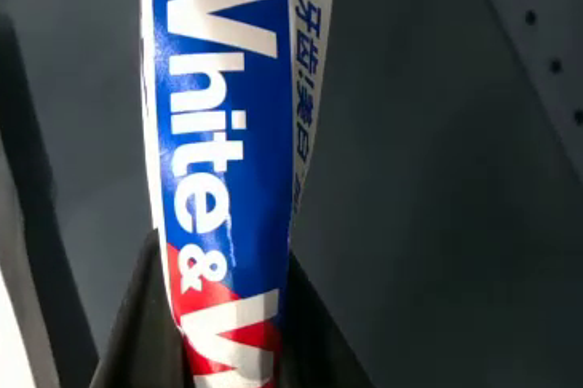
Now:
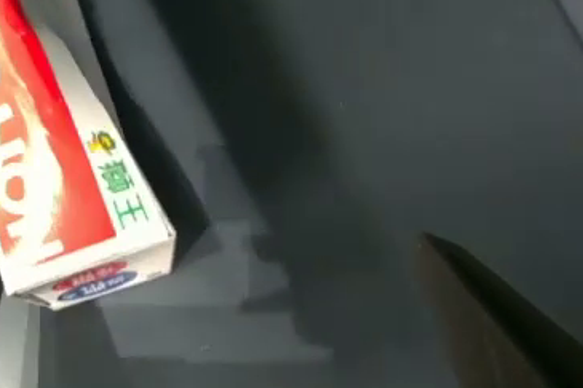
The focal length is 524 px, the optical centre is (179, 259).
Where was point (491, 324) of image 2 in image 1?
on the gripper
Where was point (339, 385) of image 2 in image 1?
out of view
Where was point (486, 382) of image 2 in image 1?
on the gripper
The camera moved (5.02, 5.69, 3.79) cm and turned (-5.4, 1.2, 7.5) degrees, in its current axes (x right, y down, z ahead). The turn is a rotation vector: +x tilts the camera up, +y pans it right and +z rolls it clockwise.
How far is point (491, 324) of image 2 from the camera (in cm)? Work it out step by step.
In image 1: it moves with the camera, so can't triangulate
Depth: about 9.1 cm
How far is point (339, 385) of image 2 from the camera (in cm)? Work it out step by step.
In image 1: out of view, so can't triangulate
Depth: about 16.9 cm
